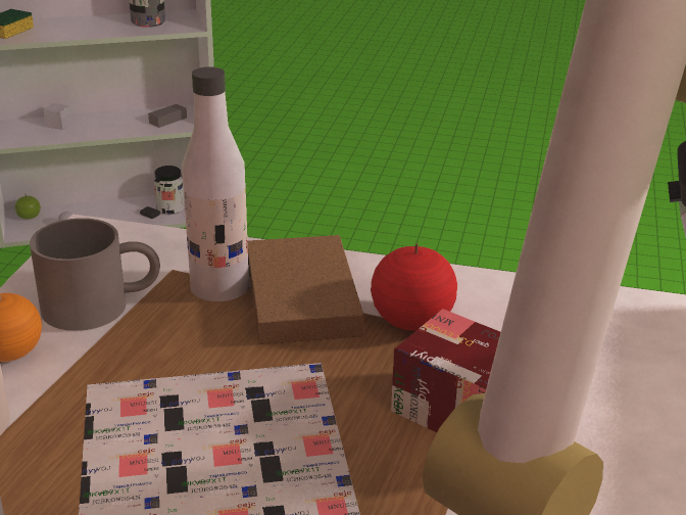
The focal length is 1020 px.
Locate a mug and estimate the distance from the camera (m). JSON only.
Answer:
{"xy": [86, 279], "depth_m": 0.959}

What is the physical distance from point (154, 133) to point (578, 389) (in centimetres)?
201.9

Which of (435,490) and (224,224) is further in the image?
(224,224)

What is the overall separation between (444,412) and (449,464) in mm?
219

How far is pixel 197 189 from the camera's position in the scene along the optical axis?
3.184 ft

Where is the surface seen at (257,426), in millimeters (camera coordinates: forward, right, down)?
(866, -72, 143)

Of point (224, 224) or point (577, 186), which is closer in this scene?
point (577, 186)

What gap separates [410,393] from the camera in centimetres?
86.1

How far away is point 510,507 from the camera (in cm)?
60.0

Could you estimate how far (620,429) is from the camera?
2.854 feet

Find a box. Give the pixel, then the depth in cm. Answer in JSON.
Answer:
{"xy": [303, 290], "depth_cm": 100.4}

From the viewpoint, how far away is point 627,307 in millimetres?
1035

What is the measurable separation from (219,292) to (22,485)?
294 millimetres

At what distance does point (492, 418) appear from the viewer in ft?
2.01

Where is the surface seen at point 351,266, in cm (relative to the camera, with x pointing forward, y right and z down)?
(109.6, 0.9, 0.9)

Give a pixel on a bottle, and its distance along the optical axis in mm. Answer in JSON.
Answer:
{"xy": [214, 195], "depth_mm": 971}

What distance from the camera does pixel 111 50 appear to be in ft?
8.28

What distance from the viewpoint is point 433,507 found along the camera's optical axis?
2.582 ft

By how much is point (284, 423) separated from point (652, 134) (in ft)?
1.46
